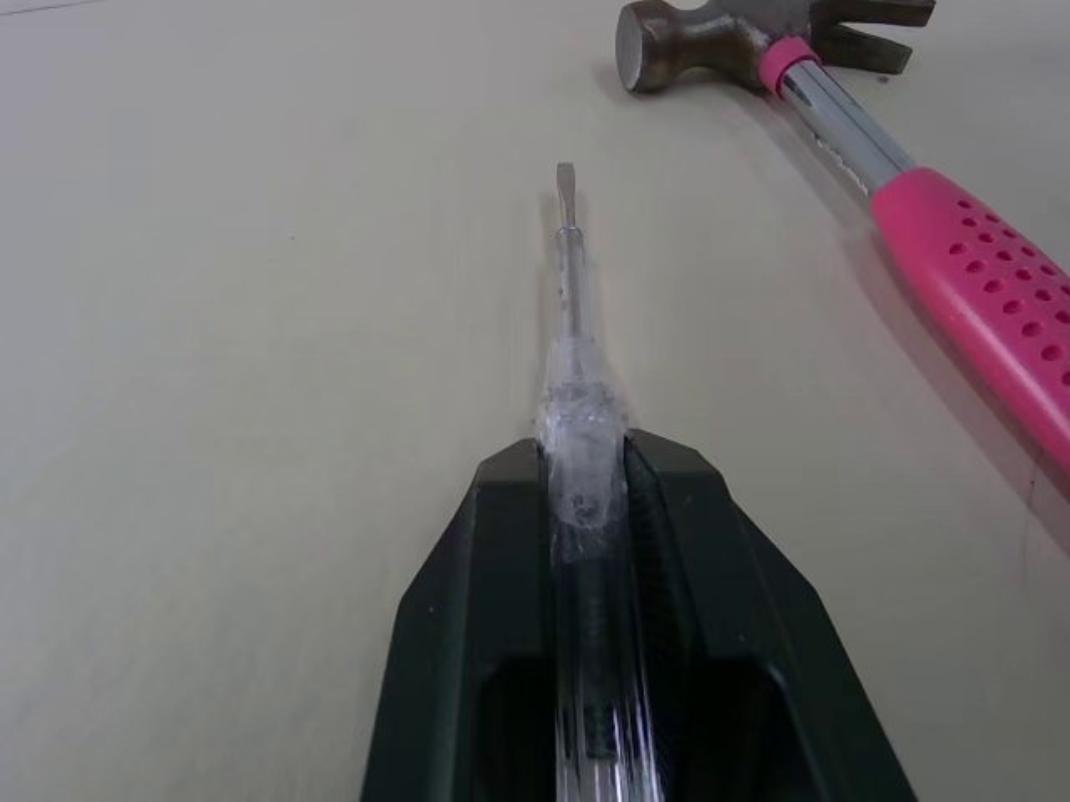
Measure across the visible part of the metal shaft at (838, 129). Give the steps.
Real size ≈ 1.1 cm
Endpoints: (825, 142), (862, 109)
Size in pixels = √((862 - 825)² + (142 - 109)²) = 50 px
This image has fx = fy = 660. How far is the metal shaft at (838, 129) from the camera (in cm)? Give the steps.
Distance = focal length · real size / size in pixels = 660 · 1.1 / 50 = 14.5 cm
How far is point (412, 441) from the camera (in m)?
0.111
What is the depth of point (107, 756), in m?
0.082
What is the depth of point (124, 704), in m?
0.086
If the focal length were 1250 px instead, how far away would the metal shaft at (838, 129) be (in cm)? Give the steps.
Distance = focal length · real size / size in pixels = 1250 · 1.1 / 50 = 27.5 cm
